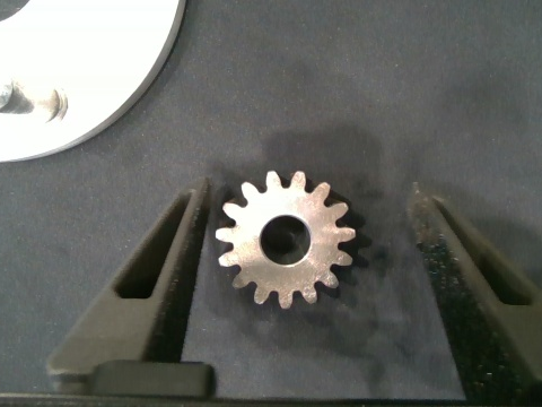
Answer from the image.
pixel (437, 247) z distance from camera ... 10.1 cm
farther from lens, pixel (461, 145) or pixel (254, 262) ... Pixel (461, 145)
pixel (143, 89) depth from viewpoint ... 13.0 cm
estimated 3D distance, pixel (437, 247) to pixel (461, 145) ... 5.6 cm
distance camera to pixel (2, 268) ... 13.6 cm
pixel (168, 95) camera range ... 13.3 cm
distance camera to pixel (400, 78) ... 13.4 cm
pixel (168, 95) distance from pixel (400, 78) ... 8.5 cm
